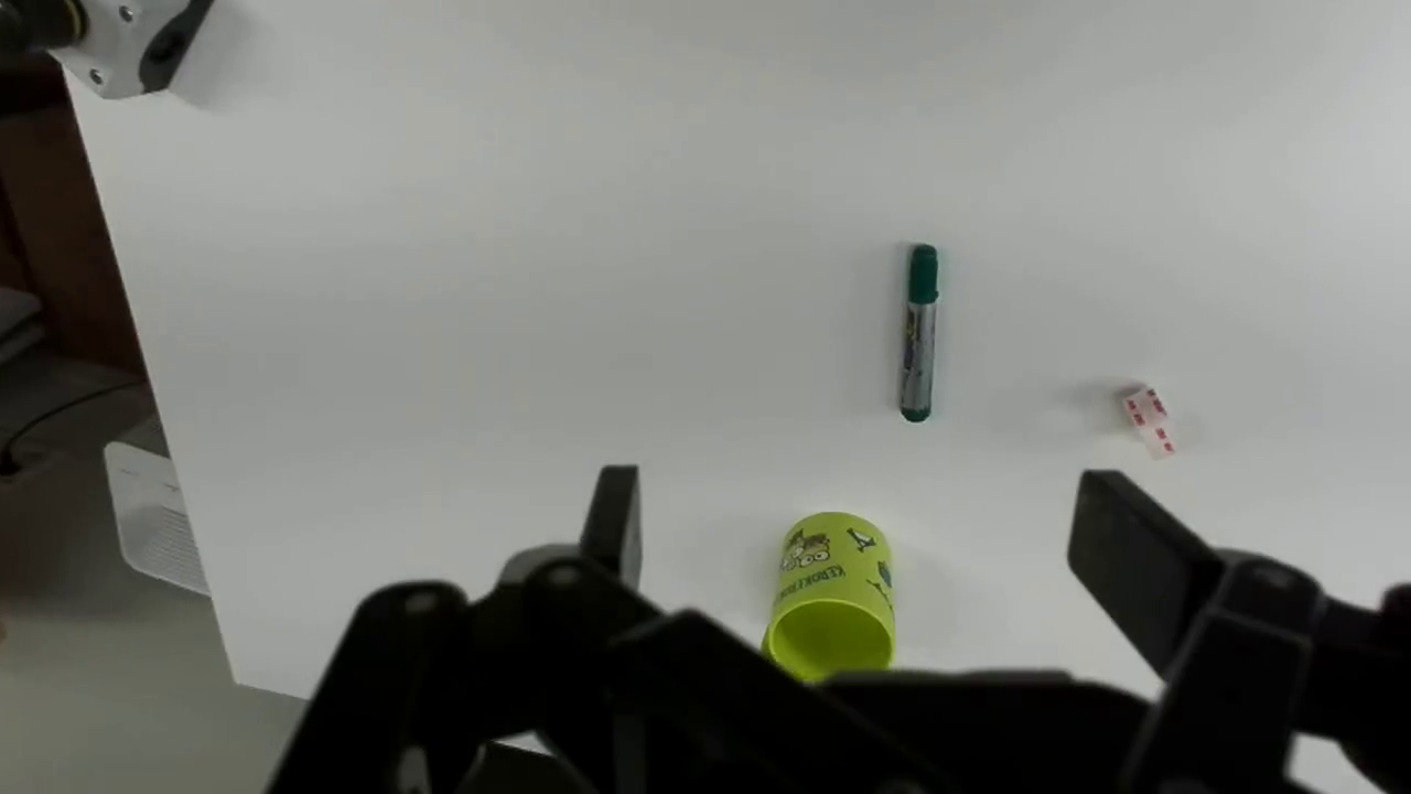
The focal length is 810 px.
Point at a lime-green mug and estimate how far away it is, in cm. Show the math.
Location: (830, 635)
Edges: (775, 597), (892, 597)
Size in the image = 892 − 775 = 117 px
Physical size ≈ 8.0 cm
Distance from the camera = focal length × physical size ÷ size in the image = 810 × 8.0 ÷ 117 = 55.4 cm
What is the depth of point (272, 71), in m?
0.517
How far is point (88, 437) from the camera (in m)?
1.485
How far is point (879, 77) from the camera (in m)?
0.458
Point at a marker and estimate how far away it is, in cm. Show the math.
Location: (923, 293)
Edges: (915, 422), (926, 244)
Size in the image = √((926 − 915)² + (422 − 244)²) = 178 px
Physical size ≈ 11.9 cm
Distance from the camera = focal length × physical size ÷ size in the image = 810 × 11.9 ÷ 178 = 54.2 cm
